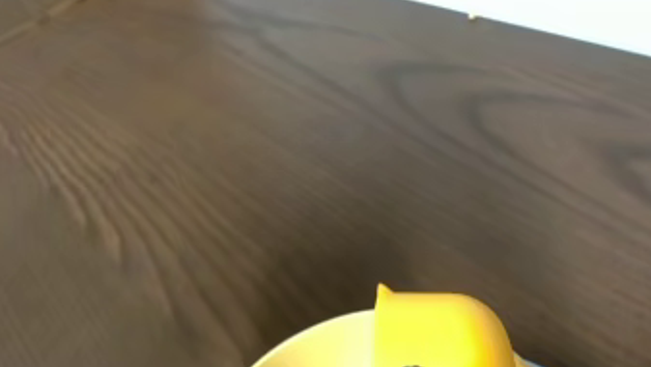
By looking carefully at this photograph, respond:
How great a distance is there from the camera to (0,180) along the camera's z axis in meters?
0.55

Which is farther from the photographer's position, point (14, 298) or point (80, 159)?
point (80, 159)

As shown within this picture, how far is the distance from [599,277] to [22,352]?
0.34 meters

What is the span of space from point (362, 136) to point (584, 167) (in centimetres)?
15.7

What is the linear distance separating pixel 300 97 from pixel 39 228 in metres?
0.23

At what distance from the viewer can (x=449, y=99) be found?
1.514 feet

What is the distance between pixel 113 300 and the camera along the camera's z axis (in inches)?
15.68

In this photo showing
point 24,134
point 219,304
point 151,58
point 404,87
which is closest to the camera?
point 219,304

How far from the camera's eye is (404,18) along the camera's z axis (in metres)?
0.57

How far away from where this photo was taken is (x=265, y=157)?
0.47 metres

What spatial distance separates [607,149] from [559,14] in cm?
14.5

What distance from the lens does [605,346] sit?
0.921ft

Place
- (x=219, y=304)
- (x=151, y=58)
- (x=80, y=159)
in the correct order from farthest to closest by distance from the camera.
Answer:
(x=151, y=58) → (x=80, y=159) → (x=219, y=304)

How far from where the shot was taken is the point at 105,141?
21.73 inches

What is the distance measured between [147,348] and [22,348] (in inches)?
3.54

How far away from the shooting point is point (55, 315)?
402 mm

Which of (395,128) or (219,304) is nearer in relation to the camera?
(219,304)

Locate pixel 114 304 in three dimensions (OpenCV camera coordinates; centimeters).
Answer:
(-13.1, 7.6, 39.5)

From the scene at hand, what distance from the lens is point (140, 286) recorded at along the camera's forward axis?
40.1cm

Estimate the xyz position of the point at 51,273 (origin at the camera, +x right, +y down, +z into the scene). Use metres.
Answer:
(-0.188, 0.062, 0.436)

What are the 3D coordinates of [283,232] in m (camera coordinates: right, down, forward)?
(-0.026, 0.032, 0.402)

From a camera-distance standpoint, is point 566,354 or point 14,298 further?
point 14,298

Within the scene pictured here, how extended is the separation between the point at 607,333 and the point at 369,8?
0.41m
